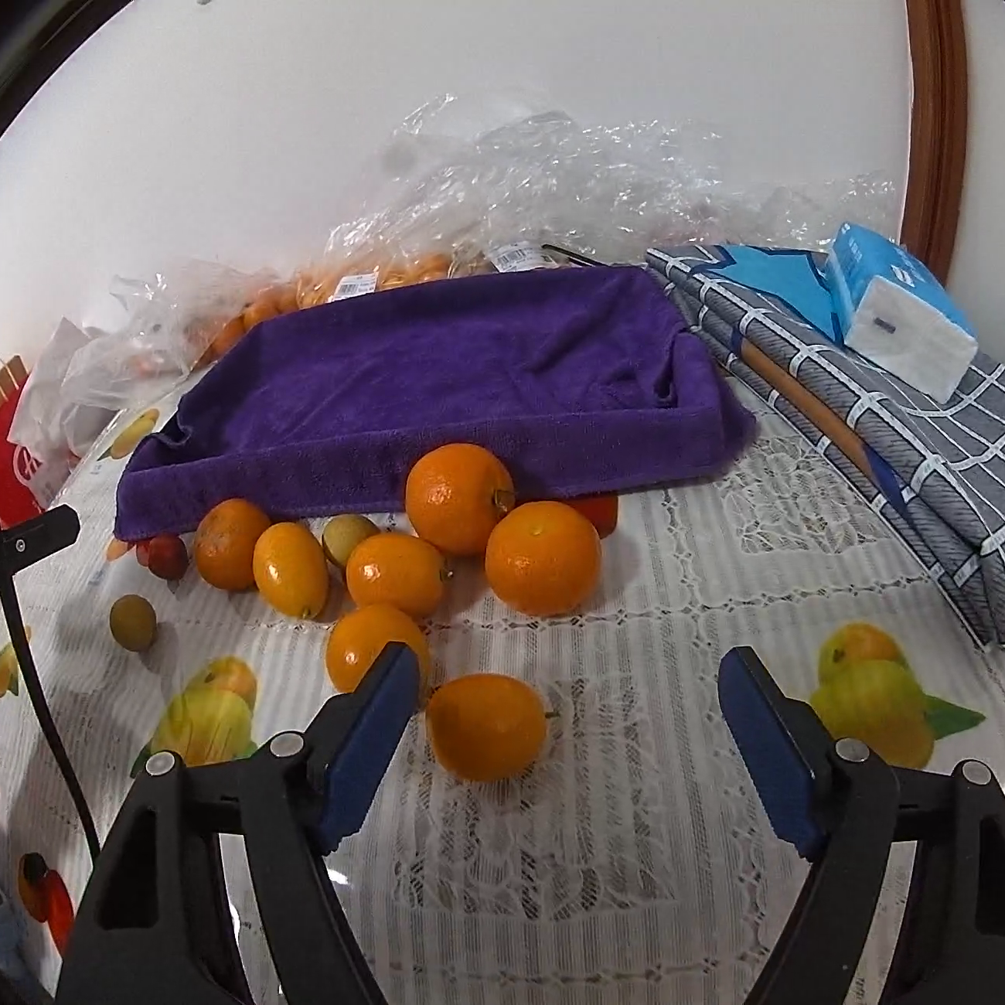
Which direction, right or left, gets the grey checked cloth @ (976, 525) over to the orange @ (543, 556)? Answer: Left
The red fruit @ (165, 556) is the destination. Which way should the grey checked cloth @ (976, 525) be pushed: left or right? Answer: Left
Is the measured width of the orange @ (543, 556) above 20 mm? Answer: Yes
